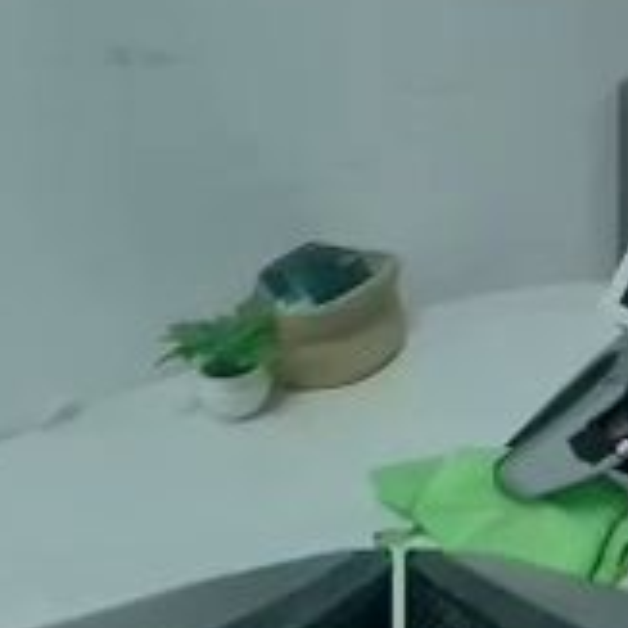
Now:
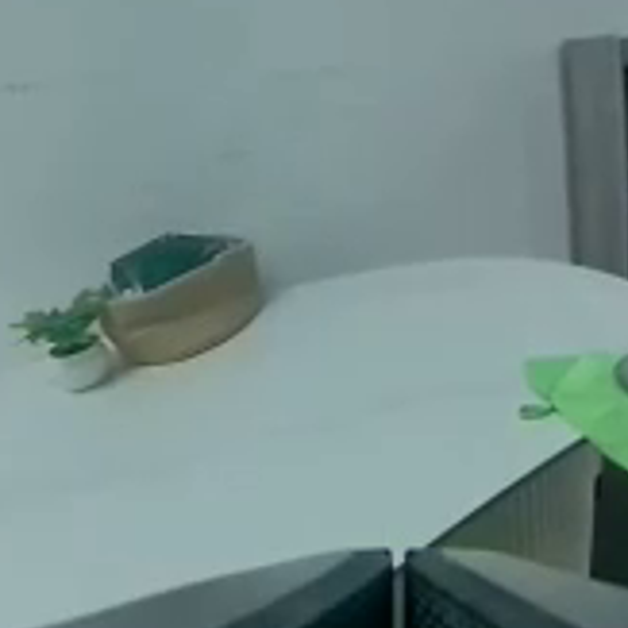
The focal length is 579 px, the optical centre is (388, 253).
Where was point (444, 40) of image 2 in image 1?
[538, 68]
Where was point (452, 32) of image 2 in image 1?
[543, 61]
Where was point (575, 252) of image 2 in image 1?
hidden
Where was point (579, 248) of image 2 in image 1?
hidden
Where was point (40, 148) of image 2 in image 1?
[177, 133]
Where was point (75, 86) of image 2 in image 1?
[219, 67]
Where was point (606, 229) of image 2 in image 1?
out of view
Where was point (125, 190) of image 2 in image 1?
[261, 191]
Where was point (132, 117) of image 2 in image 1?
[274, 110]
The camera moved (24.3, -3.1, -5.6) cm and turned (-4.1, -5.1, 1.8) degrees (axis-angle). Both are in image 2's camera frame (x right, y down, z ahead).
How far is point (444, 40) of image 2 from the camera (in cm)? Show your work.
Same point in image 1: (538, 68)
Lens distortion: too large to triangulate
Depth ≈ 100.4 cm
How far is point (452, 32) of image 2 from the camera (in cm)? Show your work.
Same point in image 1: (543, 61)
Lens distortion: too large to triangulate
Depth ≈ 101.6 cm
